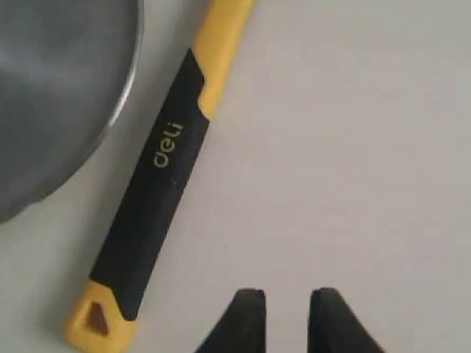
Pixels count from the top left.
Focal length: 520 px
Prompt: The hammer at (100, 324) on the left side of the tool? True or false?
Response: True.

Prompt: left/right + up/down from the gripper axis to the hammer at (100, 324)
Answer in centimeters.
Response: Go 9.8 centimeters left and 9.8 centimeters down.

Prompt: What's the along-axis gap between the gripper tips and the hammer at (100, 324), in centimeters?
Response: I'd say 13.7 centimeters.

